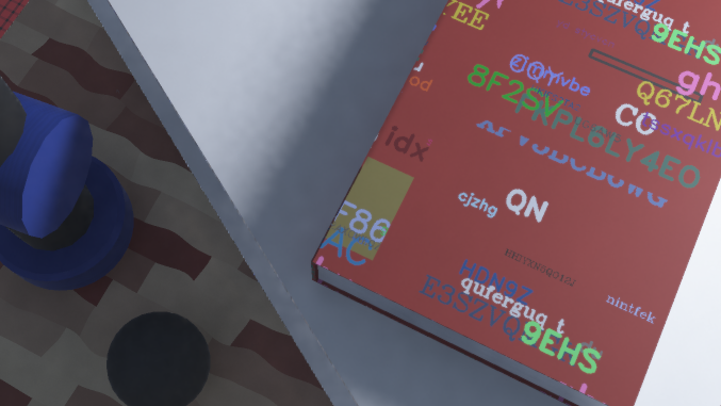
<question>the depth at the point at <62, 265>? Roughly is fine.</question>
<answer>Looks like 54 cm.</answer>
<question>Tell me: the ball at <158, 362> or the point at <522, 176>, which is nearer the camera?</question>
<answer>Looks like the point at <522, 176>.</answer>
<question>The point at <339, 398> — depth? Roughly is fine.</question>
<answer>55 cm.</answer>
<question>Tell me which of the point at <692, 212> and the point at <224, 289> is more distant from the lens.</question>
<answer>The point at <224, 289> is the farther one.</answer>
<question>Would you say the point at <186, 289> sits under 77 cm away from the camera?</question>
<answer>Yes</answer>
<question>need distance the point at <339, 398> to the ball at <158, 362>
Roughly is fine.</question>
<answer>My estimate is 13 cm.</answer>
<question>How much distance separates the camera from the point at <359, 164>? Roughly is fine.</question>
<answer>Approximately 42 cm.</answer>
